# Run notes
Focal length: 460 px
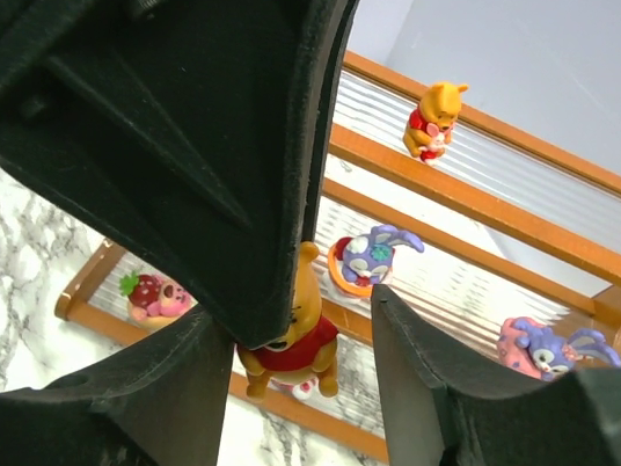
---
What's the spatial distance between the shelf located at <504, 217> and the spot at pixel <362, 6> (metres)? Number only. 0.542
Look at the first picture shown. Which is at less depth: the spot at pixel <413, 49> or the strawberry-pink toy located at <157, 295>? strawberry-pink toy located at <157, 295>
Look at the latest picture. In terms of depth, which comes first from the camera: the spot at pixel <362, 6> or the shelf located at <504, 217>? shelf located at <504, 217>
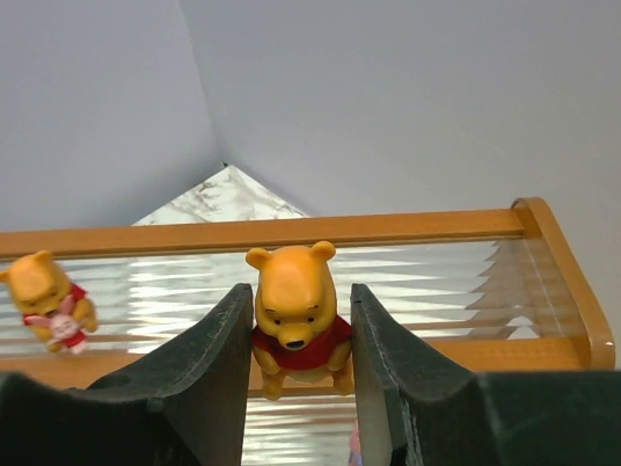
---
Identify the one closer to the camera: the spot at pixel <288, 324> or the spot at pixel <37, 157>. spot at pixel <288, 324>
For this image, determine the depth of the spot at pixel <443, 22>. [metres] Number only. 0.362
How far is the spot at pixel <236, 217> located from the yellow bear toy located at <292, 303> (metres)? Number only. 0.579
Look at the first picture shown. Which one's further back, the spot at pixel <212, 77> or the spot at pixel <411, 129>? spot at pixel <411, 129>
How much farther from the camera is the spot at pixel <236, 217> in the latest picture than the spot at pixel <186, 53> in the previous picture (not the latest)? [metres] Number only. 0.607
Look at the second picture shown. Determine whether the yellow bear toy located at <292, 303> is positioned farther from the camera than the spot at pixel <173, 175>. Nope.
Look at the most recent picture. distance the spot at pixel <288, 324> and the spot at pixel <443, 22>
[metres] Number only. 0.329
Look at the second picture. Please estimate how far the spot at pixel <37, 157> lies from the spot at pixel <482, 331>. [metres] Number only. 0.573
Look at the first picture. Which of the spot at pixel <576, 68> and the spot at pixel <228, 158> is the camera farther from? spot at pixel <576, 68>
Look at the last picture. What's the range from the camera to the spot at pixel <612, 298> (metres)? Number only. 0.385
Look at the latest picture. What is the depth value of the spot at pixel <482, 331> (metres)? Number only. 0.228
